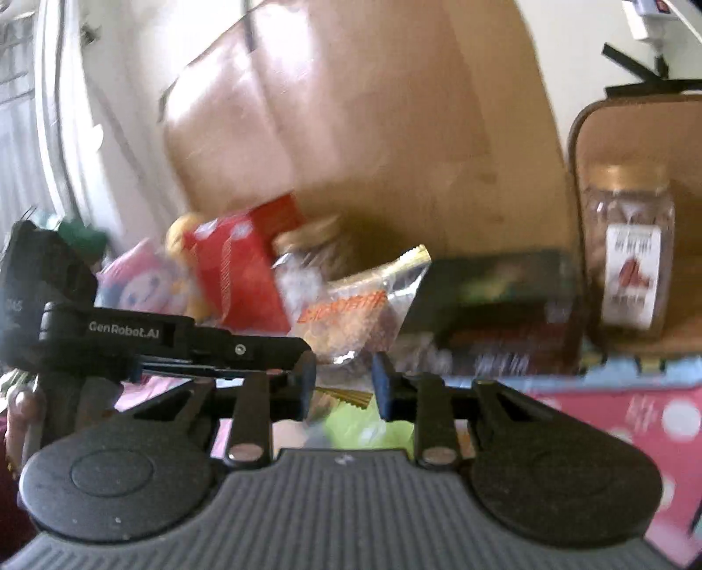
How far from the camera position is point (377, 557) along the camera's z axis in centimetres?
3.2

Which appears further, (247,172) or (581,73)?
(247,172)

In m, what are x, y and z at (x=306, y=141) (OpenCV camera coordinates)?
(-0.055, -0.215, 0.473)

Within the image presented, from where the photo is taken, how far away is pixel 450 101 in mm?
336

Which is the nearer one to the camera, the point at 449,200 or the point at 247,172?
the point at 449,200

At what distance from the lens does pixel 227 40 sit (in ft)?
1.461

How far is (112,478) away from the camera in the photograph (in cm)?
3.9

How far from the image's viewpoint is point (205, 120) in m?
0.560

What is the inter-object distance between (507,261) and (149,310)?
55.1 cm

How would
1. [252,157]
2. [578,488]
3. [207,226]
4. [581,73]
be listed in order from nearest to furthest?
[578,488] → [581,73] → [207,226] → [252,157]

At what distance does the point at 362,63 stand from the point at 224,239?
0.318 meters

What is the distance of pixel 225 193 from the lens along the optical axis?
62.4 centimetres

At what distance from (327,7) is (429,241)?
1.231ft

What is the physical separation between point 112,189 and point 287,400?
34.10 inches

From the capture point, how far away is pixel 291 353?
20.8 cm

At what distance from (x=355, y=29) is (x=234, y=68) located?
0.249 meters

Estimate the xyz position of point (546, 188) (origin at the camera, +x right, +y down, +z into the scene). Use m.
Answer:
(0.245, -0.109, 0.323)

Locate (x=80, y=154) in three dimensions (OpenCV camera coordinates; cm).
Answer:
(-80.6, -38.7, 70.4)

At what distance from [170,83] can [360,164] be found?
52.3cm

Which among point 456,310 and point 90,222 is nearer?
point 456,310

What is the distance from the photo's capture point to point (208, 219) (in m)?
0.689

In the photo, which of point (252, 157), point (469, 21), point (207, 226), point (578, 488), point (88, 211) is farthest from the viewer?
point (88, 211)

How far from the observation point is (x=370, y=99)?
1.272ft
